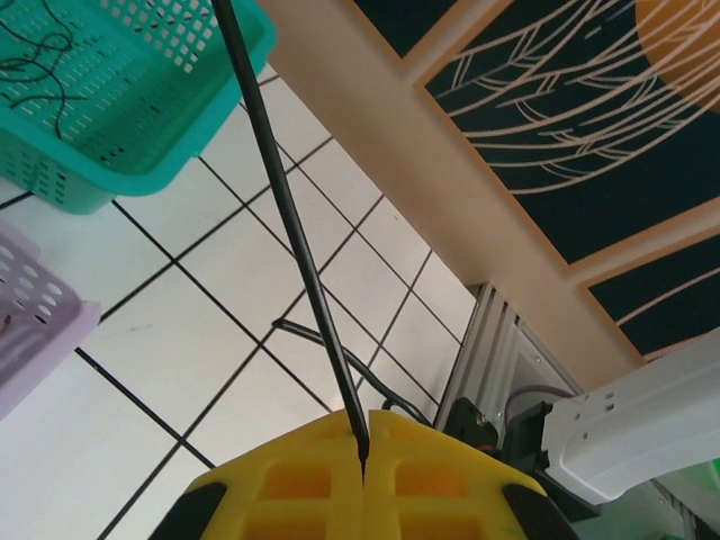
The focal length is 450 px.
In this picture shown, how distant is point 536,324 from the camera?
0.683m

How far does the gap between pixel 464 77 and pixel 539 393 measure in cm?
44.3

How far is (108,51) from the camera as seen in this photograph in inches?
15.89

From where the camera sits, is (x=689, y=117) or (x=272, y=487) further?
(x=689, y=117)

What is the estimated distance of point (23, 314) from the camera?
27.3 centimetres

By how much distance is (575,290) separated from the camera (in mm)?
625

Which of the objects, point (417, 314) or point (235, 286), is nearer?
point (235, 286)

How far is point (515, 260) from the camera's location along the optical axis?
25.03 inches

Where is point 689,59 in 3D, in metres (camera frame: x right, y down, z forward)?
(0.325, -0.210, 0.433)

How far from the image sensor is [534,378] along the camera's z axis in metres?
0.643

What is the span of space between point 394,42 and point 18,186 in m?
0.424

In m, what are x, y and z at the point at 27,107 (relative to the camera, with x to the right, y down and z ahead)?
(-0.252, -0.126, 0.336)

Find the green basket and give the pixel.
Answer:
(135, 158)

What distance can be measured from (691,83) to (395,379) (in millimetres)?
424

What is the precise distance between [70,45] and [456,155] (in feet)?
1.419

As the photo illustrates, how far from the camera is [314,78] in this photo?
1.966 ft

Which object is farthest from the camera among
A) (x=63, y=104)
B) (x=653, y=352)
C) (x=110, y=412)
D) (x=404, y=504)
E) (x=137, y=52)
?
(x=653, y=352)

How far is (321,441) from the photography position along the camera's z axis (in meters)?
0.078

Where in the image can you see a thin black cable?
(287, 215)
